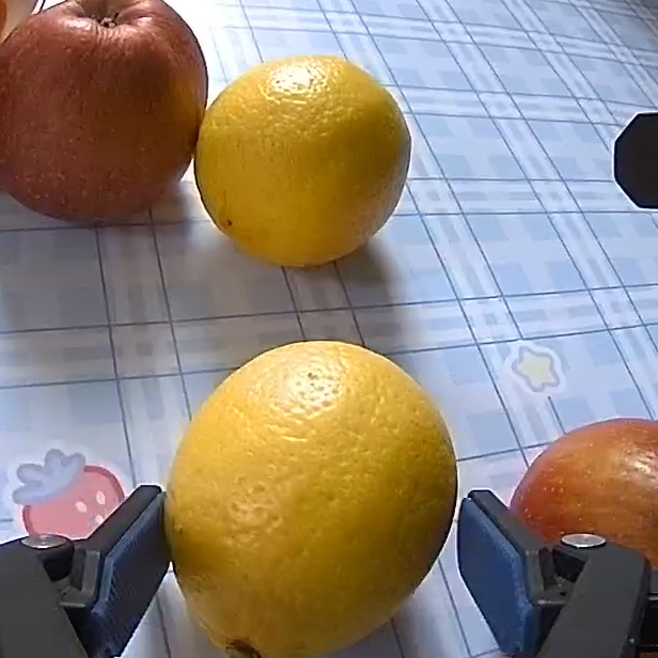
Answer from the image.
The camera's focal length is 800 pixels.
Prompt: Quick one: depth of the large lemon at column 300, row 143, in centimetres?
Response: I'd say 18.4 centimetres.

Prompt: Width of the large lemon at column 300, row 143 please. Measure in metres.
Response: Maybe 0.053 metres.

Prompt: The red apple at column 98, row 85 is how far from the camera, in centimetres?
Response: About 17.6 centimetres.

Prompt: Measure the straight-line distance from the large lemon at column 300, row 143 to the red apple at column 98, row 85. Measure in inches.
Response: ~1.9 inches

